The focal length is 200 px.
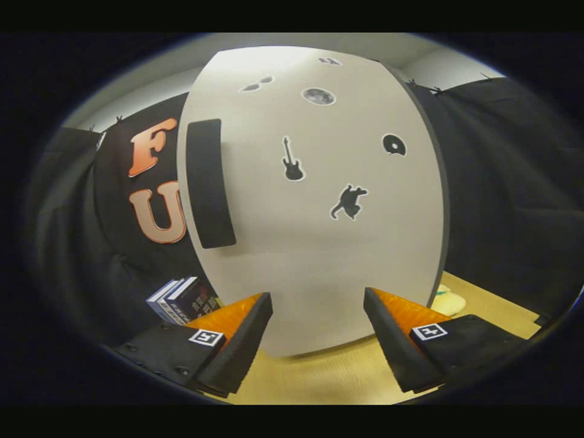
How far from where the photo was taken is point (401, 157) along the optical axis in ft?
0.848

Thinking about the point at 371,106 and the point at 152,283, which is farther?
the point at 152,283

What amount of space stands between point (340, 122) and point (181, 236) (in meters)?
0.838

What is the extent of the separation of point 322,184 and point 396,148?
0.458ft

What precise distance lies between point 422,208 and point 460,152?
1018 millimetres

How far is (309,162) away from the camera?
0.806 ft

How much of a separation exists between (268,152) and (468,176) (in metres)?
1.170

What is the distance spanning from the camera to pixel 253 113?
0.226 m

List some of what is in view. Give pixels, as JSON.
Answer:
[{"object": "white cabinet", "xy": [309, 243]}, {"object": "tall black handle", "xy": [209, 182]}, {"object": "tan tabletop", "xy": [345, 377]}]

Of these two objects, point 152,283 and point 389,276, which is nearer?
point 389,276

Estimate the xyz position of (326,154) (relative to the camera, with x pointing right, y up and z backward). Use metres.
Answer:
(0.044, 0.097, -0.247)

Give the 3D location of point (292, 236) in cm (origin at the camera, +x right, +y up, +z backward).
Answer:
(0.1, -2.6, -25.7)

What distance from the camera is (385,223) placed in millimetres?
272

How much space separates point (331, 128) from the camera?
24.2cm

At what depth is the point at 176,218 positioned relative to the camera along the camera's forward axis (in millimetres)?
791

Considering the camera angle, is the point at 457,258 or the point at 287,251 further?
the point at 457,258

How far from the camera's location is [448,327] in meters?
0.064

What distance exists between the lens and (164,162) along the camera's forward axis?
0.760m
